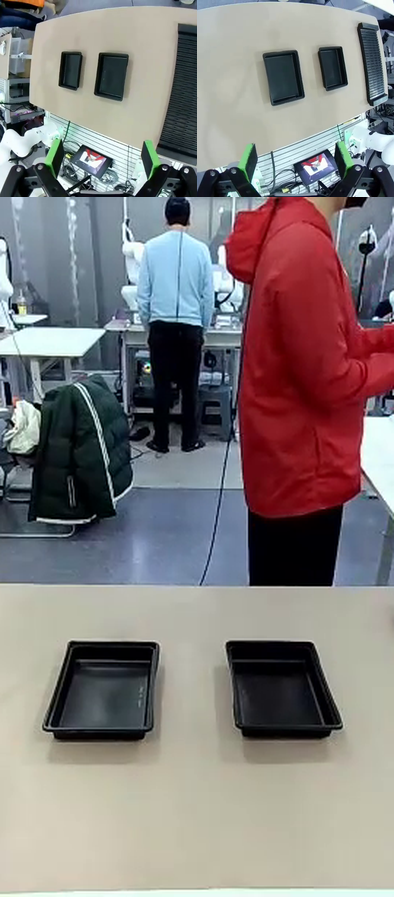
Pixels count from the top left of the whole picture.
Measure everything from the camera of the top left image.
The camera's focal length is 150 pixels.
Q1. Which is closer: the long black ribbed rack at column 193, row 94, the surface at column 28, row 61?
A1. the long black ribbed rack at column 193, row 94

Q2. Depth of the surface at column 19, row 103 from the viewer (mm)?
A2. 2072 millimeters

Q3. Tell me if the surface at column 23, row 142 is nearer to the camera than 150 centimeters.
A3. yes

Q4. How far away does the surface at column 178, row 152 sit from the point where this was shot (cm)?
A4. 46 centimeters

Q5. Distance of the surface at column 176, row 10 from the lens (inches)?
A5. 17 inches

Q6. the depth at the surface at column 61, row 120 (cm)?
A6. 105 centimeters

